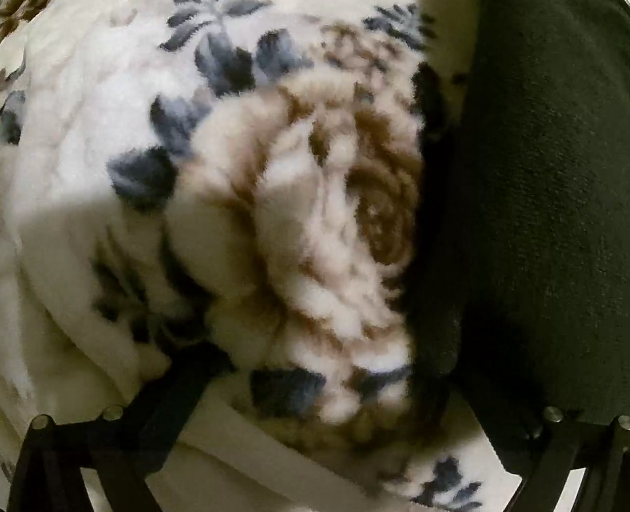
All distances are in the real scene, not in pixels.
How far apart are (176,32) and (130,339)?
0.369ft

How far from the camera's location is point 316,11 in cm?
9.3

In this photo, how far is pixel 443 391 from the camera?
8.9 centimetres

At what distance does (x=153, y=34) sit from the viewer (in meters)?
0.083

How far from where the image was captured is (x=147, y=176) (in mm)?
81

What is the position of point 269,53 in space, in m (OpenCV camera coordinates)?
(-0.017, -0.072, 0.089)

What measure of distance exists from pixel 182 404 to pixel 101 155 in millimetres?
83

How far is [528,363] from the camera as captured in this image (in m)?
0.071

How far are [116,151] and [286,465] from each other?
0.379 ft

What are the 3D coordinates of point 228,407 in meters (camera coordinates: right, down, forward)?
(-0.028, 0.048, 0.085)

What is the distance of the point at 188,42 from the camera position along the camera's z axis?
84 millimetres

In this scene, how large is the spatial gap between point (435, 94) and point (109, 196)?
122 millimetres

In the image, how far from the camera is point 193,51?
0.084 meters

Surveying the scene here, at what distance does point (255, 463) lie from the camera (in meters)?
0.080

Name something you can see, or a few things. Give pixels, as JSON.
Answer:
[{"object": "flowered fleece blanket", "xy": [81, 146]}, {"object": "small dark garment", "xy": [576, 196]}]
